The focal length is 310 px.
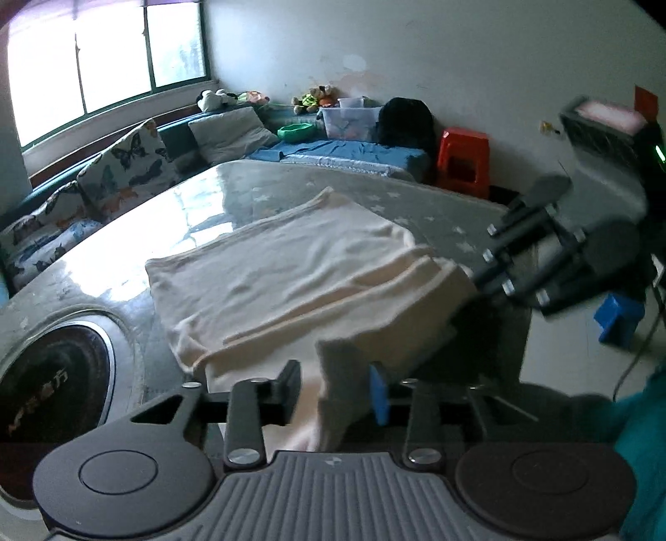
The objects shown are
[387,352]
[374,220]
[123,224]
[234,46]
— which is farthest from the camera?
[234,46]

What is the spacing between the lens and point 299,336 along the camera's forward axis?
0.24 metres

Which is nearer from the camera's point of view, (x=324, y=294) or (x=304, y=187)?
(x=324, y=294)

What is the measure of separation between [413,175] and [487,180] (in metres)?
0.50

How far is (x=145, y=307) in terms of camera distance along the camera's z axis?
0.29 m

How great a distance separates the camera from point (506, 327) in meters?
0.25

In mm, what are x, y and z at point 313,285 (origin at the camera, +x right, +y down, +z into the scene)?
(-20, -7, 298)

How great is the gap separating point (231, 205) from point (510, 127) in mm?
1960

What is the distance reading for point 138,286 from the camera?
323mm

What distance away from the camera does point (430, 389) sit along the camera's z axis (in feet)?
0.33

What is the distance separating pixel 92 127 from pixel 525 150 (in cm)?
322.0

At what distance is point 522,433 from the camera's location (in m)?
0.06

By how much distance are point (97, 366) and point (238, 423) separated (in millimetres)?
267

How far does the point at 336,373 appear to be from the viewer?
164mm

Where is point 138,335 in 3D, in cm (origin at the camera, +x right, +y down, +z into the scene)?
(-19.6, 4.3, 26.3)

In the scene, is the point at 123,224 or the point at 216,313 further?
the point at 123,224

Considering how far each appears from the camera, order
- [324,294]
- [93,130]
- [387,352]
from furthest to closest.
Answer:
[93,130]
[324,294]
[387,352]

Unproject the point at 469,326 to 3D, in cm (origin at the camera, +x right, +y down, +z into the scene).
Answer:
(11.7, 2.9, 25.1)

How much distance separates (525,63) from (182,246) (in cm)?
213.1

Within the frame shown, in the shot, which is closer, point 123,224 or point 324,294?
point 324,294

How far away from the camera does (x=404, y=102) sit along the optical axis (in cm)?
164.0

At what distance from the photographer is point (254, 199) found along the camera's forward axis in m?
0.49

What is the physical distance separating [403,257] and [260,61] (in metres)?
2.84
